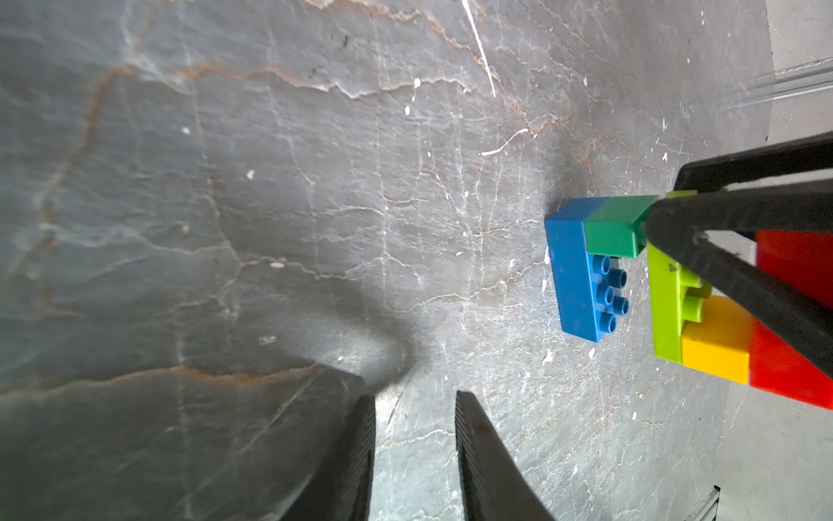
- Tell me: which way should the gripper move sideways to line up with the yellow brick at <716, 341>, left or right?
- right
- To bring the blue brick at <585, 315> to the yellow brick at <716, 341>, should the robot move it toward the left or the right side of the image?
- right
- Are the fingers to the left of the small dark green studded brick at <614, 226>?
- yes
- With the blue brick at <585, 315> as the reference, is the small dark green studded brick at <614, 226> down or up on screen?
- up
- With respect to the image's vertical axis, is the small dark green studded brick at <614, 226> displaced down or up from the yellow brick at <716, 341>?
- up
